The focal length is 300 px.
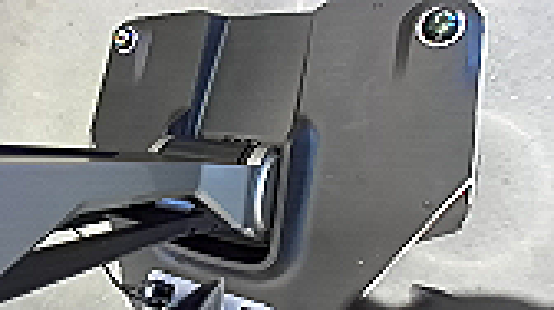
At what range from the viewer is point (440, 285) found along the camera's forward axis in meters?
0.62

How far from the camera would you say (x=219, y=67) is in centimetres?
54.4

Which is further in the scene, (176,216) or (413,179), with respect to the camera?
(413,179)

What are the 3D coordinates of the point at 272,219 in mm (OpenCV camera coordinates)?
(-5, 83, 383)

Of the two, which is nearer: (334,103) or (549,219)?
(334,103)

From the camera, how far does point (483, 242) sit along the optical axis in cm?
60.1

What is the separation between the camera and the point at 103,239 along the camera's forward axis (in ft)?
0.66

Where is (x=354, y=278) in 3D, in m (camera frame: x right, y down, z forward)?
(0.097, 0.154, 0.370)

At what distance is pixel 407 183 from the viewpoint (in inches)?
14.68

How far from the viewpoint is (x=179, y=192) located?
0.25 metres

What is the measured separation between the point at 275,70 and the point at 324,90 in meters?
0.11

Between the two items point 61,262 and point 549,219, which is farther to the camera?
point 549,219

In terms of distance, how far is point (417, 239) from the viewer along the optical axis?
352 mm

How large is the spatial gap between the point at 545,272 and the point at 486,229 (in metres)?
0.12

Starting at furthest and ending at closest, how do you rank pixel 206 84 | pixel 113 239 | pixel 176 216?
pixel 206 84 → pixel 176 216 → pixel 113 239

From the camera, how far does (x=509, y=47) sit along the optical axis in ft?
1.94

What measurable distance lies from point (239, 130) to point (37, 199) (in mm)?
356

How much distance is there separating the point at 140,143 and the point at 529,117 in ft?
2.42

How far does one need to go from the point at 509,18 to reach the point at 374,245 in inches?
22.22

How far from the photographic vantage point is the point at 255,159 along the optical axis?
1.205ft

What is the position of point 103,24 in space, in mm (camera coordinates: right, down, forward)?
(-553, -419, 955)

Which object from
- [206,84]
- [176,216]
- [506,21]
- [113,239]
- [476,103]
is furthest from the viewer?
[506,21]

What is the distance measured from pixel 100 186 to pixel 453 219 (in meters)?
0.39
